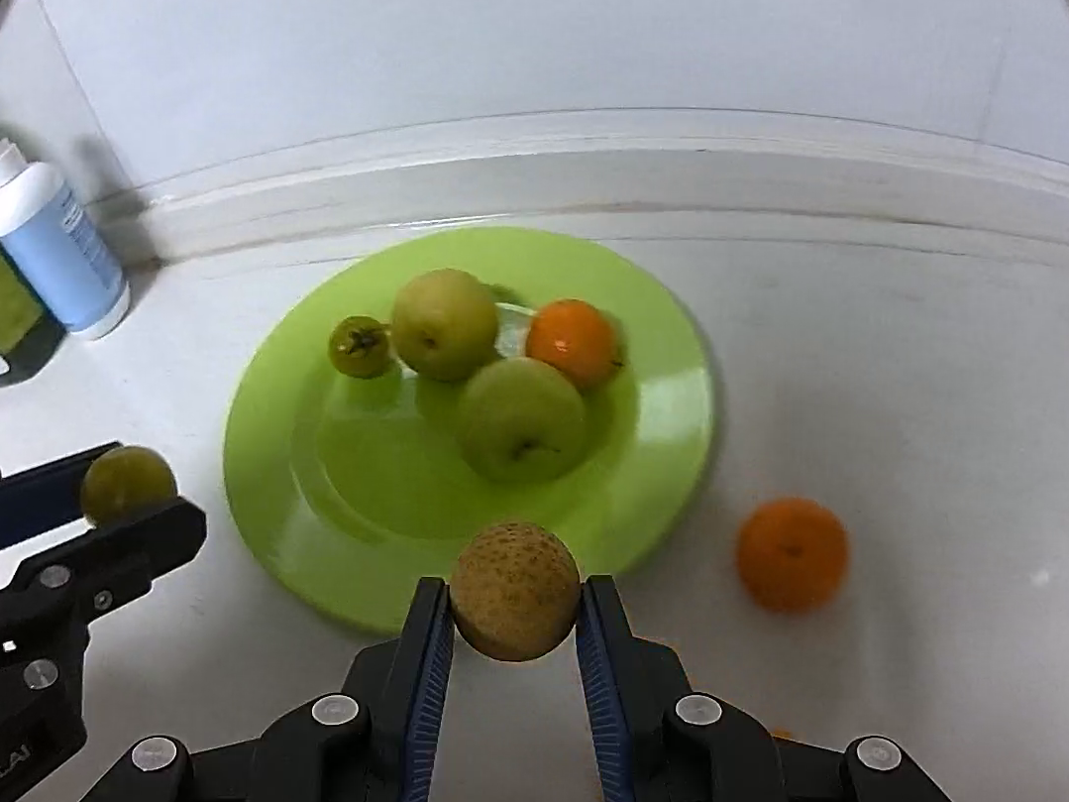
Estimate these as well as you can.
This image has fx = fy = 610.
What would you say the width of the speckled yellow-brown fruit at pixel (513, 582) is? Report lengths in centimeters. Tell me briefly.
Measured across, the speckled yellow-brown fruit at pixel (513, 582) comes to 2.4 cm.
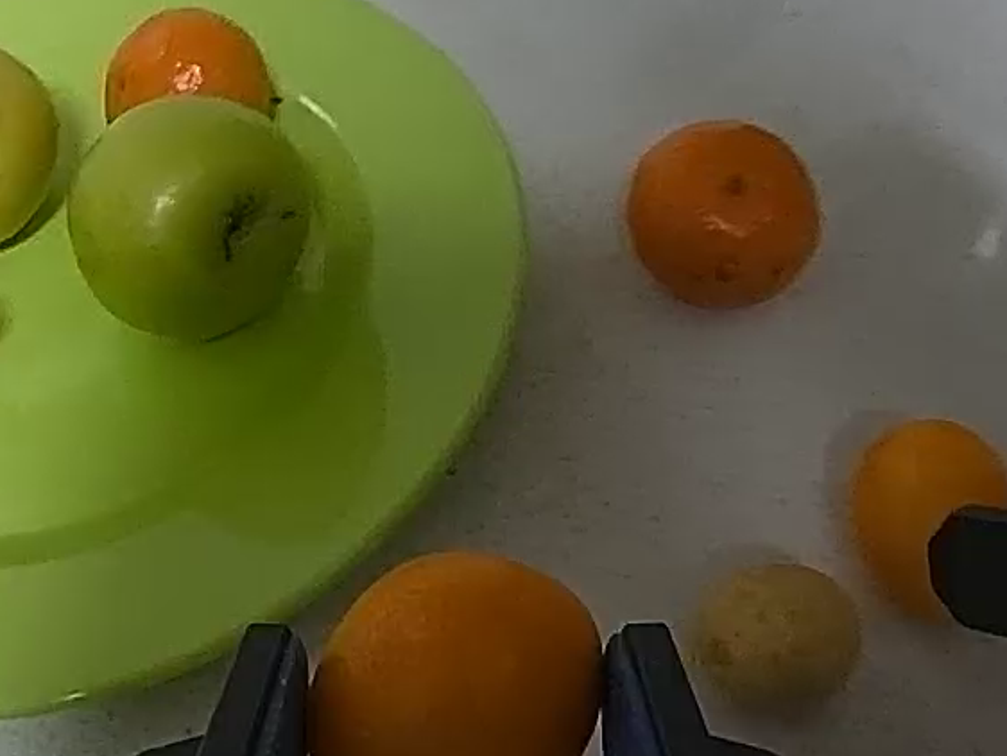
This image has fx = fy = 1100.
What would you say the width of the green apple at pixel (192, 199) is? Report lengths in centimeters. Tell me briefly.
Measured across, the green apple at pixel (192, 199) comes to 4.7 cm.
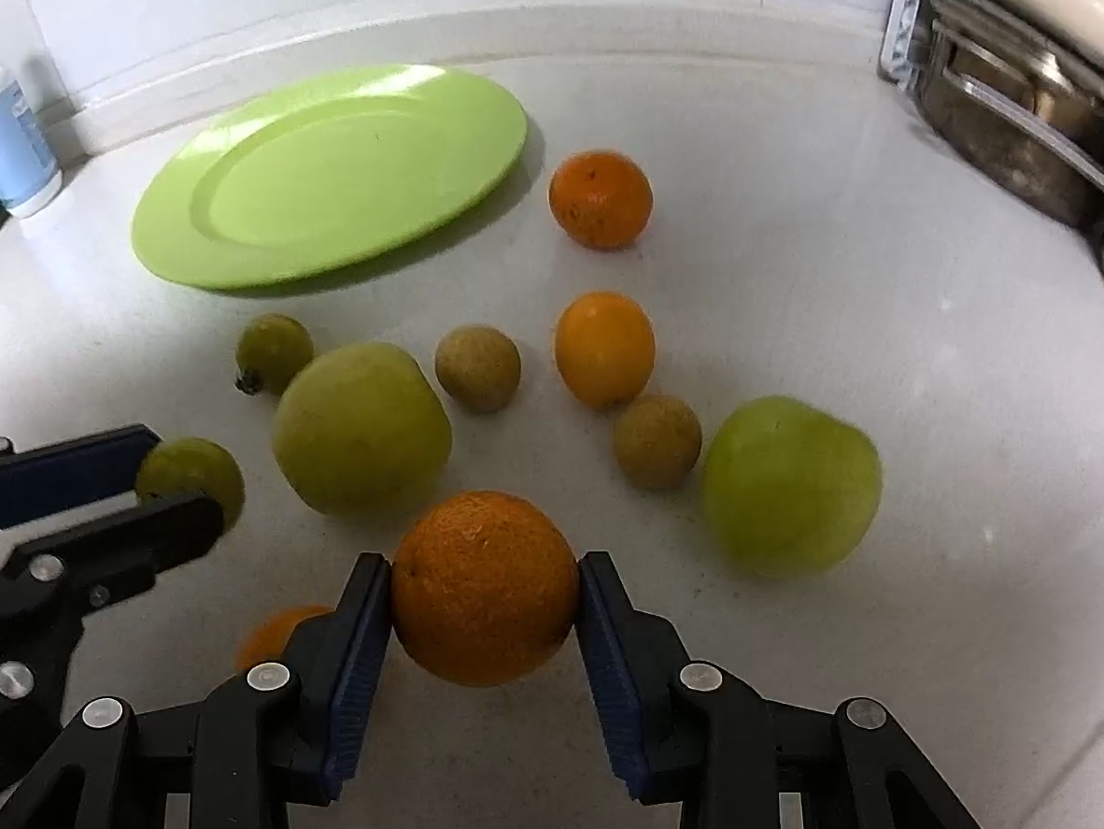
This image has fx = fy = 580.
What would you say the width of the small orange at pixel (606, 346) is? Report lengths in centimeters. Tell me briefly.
Measured across, the small orange at pixel (606, 346) comes to 3.1 cm.
